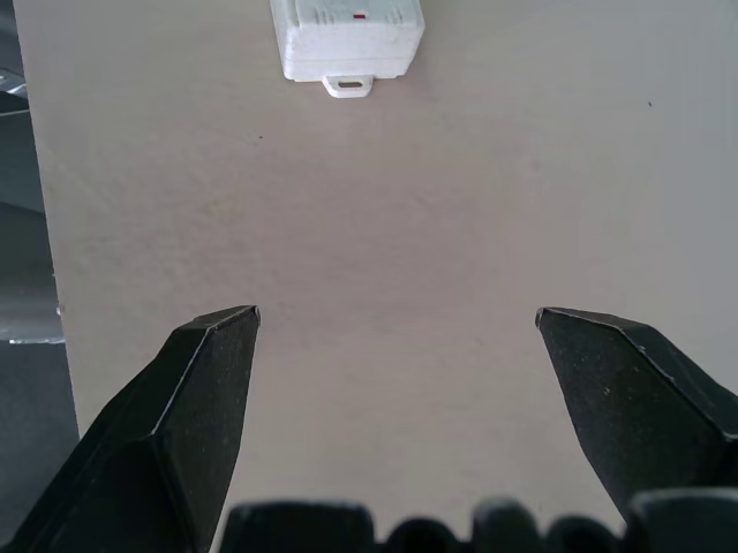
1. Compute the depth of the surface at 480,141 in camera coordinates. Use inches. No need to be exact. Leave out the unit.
9
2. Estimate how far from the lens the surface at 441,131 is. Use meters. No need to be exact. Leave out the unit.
0.23
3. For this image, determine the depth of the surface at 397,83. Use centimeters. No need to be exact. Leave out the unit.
23
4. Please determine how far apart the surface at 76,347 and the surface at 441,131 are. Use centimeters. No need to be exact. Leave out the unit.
19
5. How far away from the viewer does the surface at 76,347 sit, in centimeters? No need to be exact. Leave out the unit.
16
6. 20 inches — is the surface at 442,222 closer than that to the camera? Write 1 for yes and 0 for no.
1
